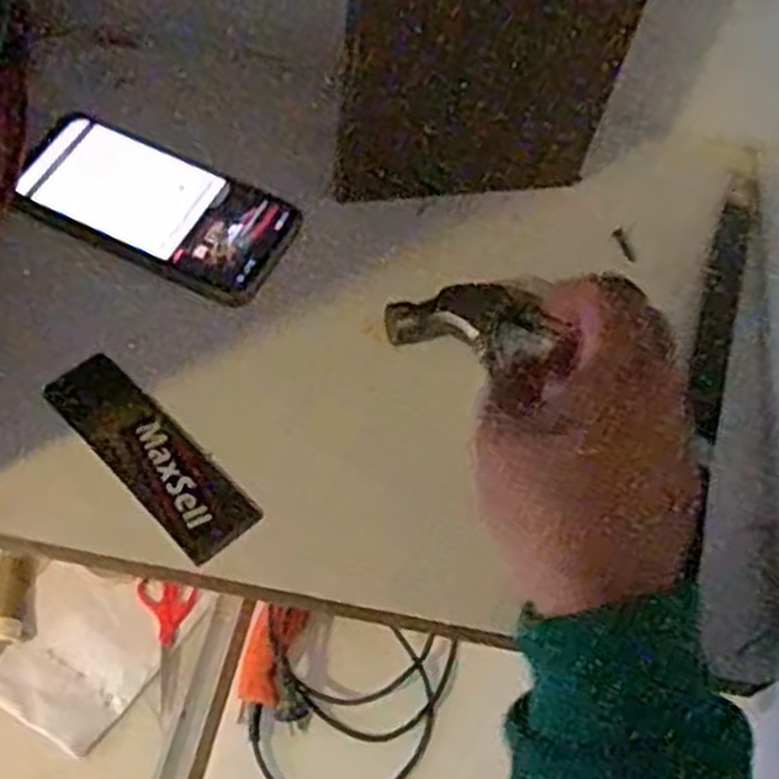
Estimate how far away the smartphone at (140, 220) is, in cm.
55.8
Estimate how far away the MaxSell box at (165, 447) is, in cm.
49.8
